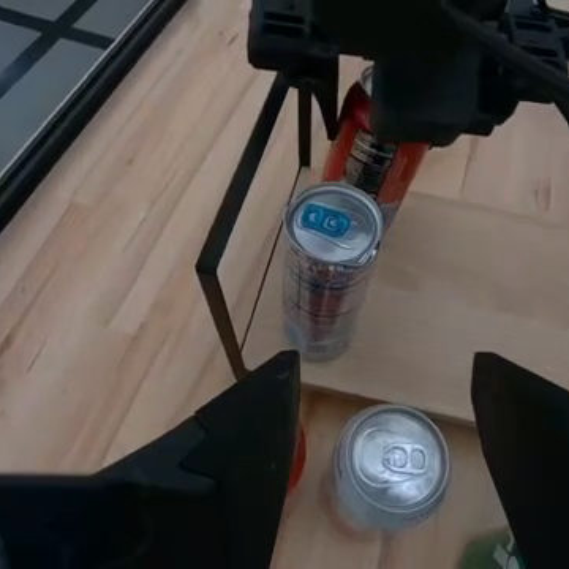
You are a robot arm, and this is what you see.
Operator: How wide is the silver can at pixel 391,463 from the gripper's point of view?
Robot: around 2.4in
